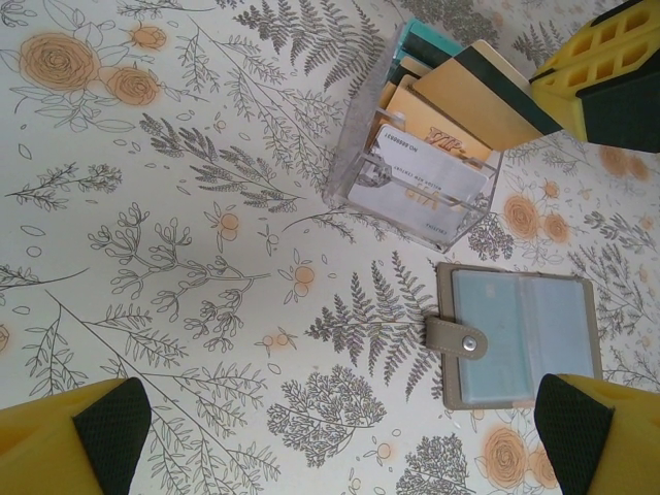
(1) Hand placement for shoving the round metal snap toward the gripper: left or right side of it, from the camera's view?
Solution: right
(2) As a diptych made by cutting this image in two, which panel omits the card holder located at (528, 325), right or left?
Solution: left
